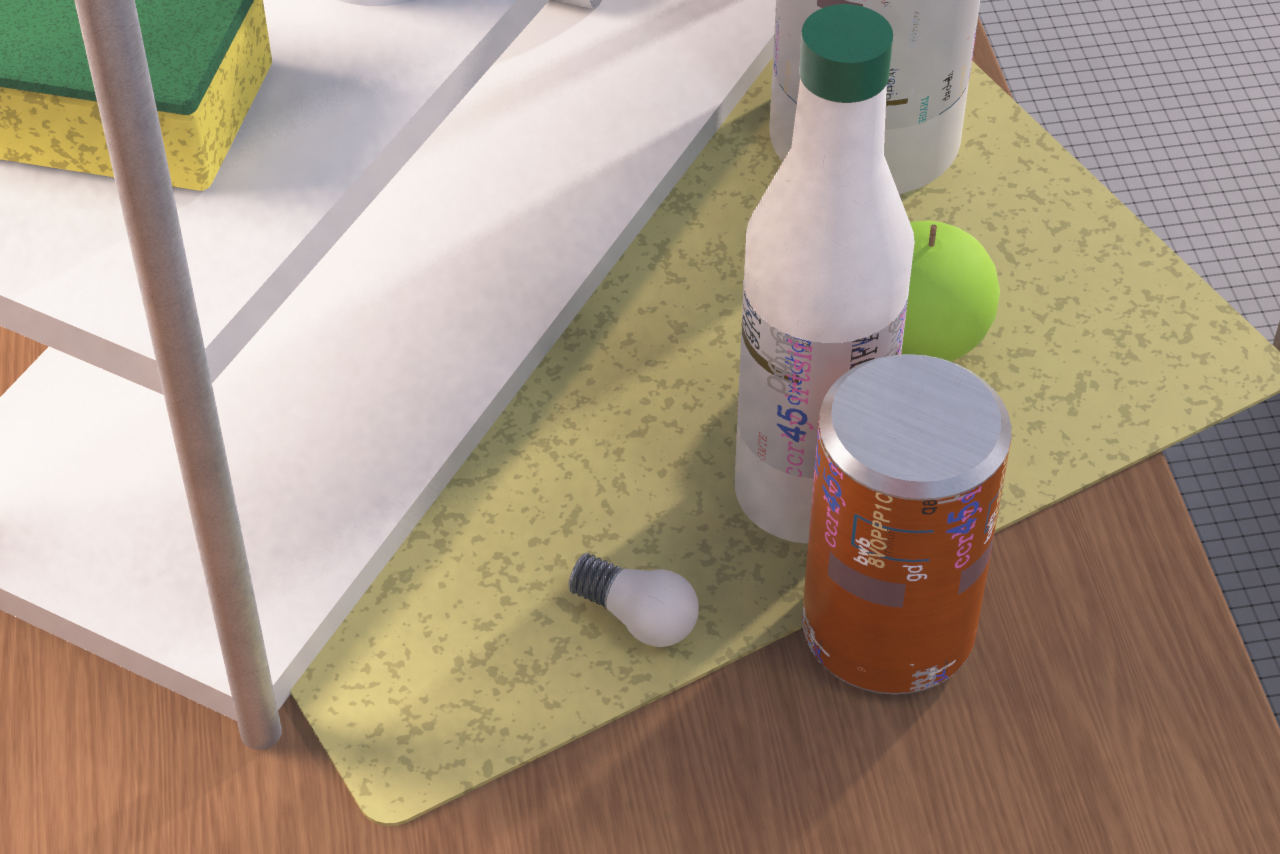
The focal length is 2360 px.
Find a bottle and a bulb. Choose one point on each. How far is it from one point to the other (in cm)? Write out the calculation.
Bottle: pixel (819, 265), depth ≈ 81.9 cm
Bulb: pixel (639, 599), depth ≈ 87.8 cm
Gap across the image ≈ 13.5 cm
Depth gap = 87.8 − 81.9 = 5.9 cm
Straight-line distance = √(gap across the image² + depth gap²) = √(13.5² + 5.9²) = 14.7 cm
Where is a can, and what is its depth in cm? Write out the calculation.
Position in the image: (902, 521)
Edge pixels: (811, 516), (994, 532)
Apparent size = √((994 − 811)² + (532 − 516)²) = 184 px
Physical size ≈ 6.4 cm
Depth = focal length × physical size ÷ apparent size = 2360 × 6.4 ÷ 184 = 82.1 cm
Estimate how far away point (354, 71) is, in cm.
81.8
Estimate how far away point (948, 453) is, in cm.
79.8
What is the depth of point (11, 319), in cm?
75.4
